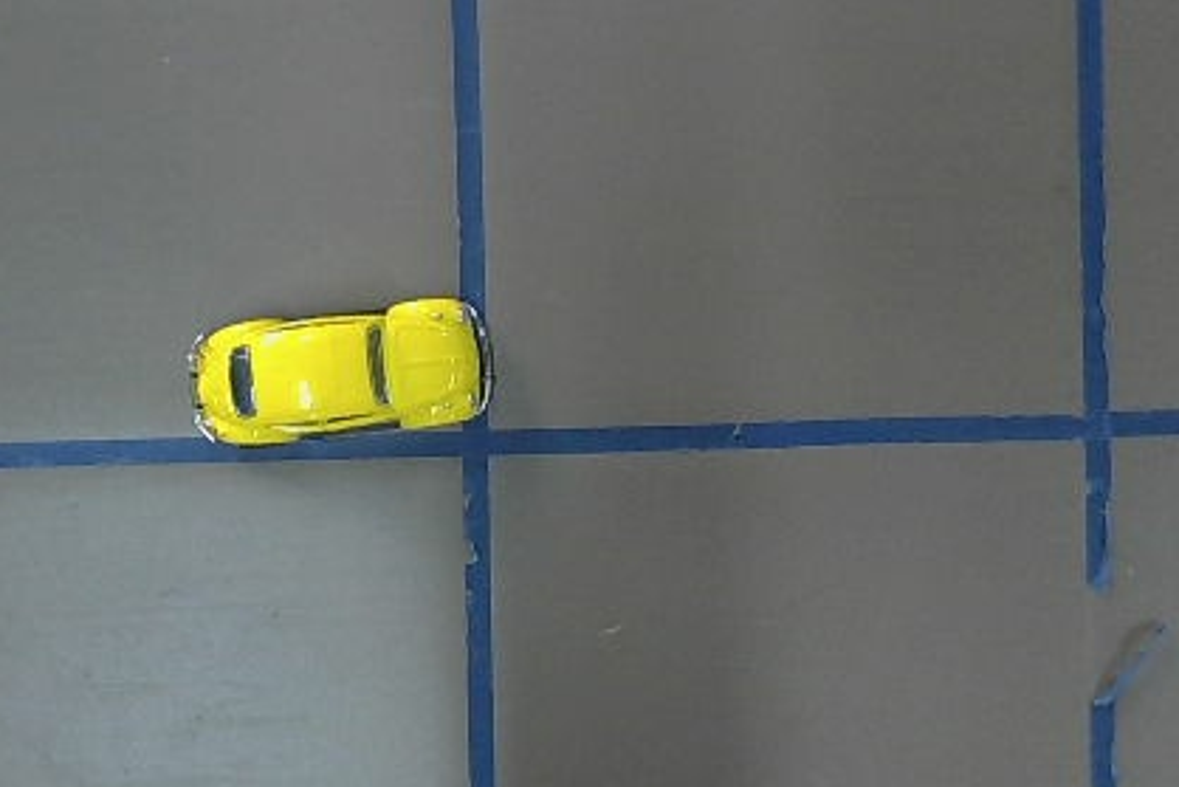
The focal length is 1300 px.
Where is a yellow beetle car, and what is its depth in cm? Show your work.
Pixel: (342, 376)
Edges: (194, 387), (491, 357)
Size in pixels = sqrt((491 - 194)^2 + (387 - 357)^2) = 299 px
Real size ≈ 11.2 cm
Depth = focal length * real size / size in pixels = 1300 * 11.2 / 299 = 48.7 cm
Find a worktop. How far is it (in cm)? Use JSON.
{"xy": [785, 119], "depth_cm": 50.6}
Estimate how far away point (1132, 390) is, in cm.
50.8
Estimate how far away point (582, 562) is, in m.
0.508
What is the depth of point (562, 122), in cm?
50.6
